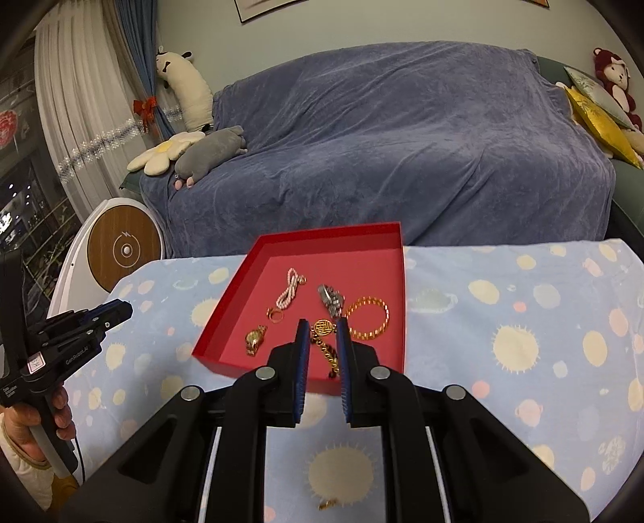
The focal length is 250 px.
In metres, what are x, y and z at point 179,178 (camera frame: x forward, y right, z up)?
(1.101, -0.753, 0.436)

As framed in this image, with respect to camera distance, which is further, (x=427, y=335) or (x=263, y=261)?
(x=263, y=261)

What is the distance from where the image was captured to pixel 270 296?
371mm

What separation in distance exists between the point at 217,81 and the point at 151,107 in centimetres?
51.7

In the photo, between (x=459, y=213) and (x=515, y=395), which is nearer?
(x=515, y=395)

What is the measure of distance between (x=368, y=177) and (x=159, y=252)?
110.3 cm

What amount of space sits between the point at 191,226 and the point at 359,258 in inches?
39.04

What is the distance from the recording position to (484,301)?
0.868 feet

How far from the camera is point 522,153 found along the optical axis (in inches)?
22.44

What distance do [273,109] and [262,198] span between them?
708 mm

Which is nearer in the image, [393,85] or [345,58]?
[393,85]

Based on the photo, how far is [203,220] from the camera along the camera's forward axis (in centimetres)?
103.7

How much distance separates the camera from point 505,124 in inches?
27.82

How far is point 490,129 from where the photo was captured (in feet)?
2.35

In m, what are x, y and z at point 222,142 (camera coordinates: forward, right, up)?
(1.122, -0.526, 0.622)

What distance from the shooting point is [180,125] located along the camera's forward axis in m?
1.51

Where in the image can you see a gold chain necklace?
[327, 346]

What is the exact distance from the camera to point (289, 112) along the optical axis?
113.3 cm
